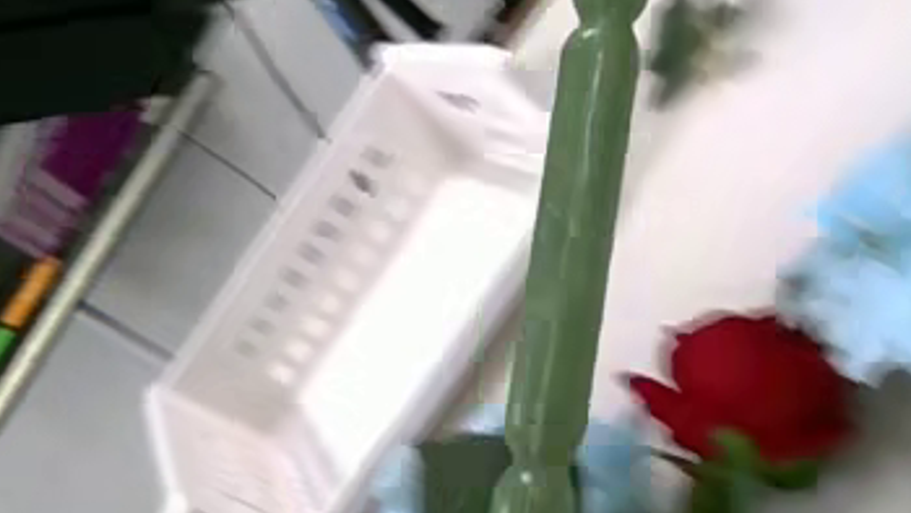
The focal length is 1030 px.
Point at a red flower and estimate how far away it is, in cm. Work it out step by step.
Location: (782, 391)
Opposite edges: (688, 328), (806, 460)
Apparent size = √((806 − 688)² + (460 − 328)²) = 177 px
Actual size ≈ 6.8 cm
Distance = focal length × actual size / apparent size = 1030 × 6.8 / 177 = 39.6 cm
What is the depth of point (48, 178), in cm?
200.2
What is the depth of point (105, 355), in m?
2.457
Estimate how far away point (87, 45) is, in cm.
21.4
